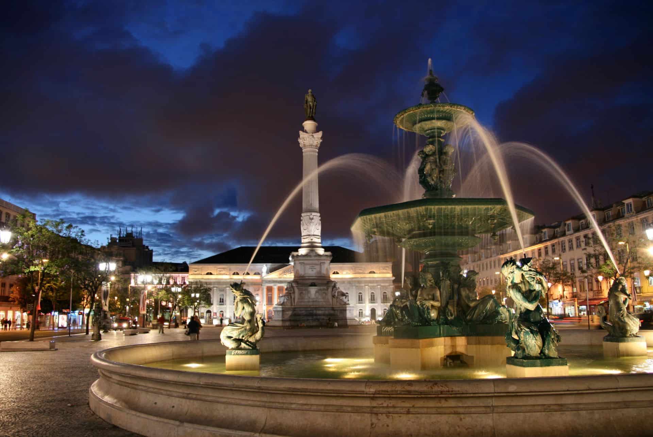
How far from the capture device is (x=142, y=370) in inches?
301

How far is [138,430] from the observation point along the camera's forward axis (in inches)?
299

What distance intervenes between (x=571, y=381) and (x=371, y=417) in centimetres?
227

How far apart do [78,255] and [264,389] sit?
44888mm

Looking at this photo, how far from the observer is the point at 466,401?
6004 millimetres

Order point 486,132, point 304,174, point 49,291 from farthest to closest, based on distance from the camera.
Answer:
point 304,174 → point 49,291 → point 486,132

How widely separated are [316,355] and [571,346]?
25.5ft

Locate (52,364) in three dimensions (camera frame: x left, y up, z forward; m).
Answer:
(9.19, -4.90, 18.11)

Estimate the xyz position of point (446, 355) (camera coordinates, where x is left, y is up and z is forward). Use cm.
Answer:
(-251, -287, 1131)

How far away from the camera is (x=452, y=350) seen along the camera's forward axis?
11398mm

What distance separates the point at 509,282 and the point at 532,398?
2.63 m

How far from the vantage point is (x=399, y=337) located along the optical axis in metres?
10.9

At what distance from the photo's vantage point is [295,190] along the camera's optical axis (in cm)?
5638

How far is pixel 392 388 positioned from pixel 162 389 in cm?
334

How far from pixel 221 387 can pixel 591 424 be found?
171 inches

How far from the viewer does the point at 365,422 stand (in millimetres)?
6152

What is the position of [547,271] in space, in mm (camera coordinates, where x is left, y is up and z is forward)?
(-27330, -6532, 66812)

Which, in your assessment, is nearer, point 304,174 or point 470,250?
point 470,250

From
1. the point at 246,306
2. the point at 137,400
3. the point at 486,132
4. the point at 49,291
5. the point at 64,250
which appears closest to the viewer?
the point at 137,400

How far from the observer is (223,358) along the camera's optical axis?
14500mm

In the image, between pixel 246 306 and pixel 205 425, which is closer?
pixel 205 425

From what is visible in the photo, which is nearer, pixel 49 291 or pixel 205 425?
pixel 205 425

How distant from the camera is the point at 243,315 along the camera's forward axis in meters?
10.5
